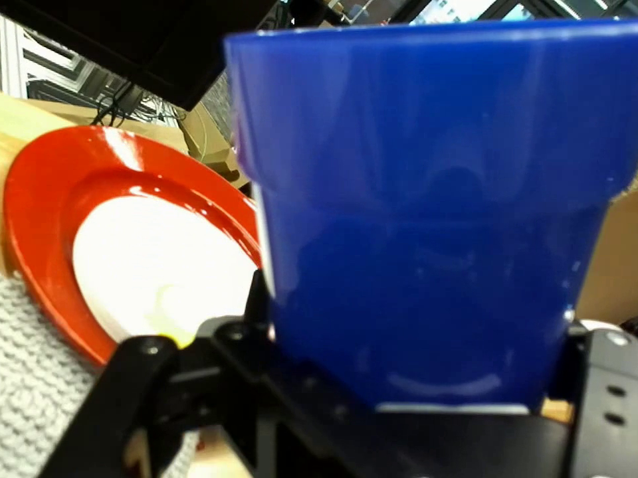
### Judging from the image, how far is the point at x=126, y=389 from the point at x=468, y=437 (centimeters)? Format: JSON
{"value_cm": 6.5}

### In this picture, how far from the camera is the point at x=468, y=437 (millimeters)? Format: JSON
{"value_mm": 89}

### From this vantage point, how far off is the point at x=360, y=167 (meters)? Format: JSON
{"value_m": 0.078}

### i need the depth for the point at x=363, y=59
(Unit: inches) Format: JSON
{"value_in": 2.7}

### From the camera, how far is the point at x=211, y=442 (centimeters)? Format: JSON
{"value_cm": 26.7}

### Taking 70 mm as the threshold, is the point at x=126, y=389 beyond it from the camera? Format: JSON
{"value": true}

